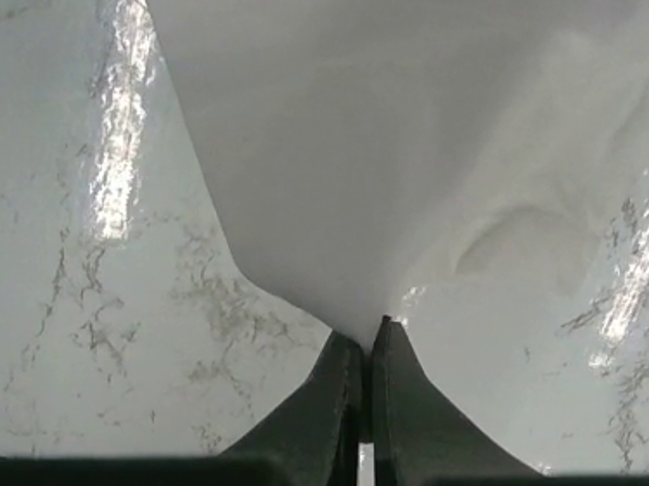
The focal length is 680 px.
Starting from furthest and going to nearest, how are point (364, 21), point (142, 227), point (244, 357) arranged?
point (244, 357) → point (142, 227) → point (364, 21)

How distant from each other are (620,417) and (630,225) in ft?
0.278

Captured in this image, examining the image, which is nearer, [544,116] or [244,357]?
[544,116]

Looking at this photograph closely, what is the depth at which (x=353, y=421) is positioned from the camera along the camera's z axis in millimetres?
96

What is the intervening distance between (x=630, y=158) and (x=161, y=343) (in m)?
0.173

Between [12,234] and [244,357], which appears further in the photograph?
[244,357]

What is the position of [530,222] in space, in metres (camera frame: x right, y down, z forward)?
(0.071, -0.007, 0.230)

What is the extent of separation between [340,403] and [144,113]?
0.457ft

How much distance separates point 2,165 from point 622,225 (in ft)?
0.671

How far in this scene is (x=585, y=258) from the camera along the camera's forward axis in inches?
9.37

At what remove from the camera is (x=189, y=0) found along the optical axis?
19.8cm

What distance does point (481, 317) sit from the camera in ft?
0.800

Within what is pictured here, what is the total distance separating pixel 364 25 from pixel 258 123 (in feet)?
0.143

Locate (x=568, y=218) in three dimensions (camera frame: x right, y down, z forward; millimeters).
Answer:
(85, -8, 231)

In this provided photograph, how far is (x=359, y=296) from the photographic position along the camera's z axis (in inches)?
9.20

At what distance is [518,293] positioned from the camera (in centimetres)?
24.1

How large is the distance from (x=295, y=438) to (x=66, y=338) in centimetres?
17.1

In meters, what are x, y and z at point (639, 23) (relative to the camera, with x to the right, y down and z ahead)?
(0.099, -0.069, 0.206)

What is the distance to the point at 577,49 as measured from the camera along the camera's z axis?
20.5 centimetres

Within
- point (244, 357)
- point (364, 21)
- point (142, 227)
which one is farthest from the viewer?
point (244, 357)

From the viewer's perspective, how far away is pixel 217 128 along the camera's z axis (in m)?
0.212

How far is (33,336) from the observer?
23.4 centimetres

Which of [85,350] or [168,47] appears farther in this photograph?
[85,350]
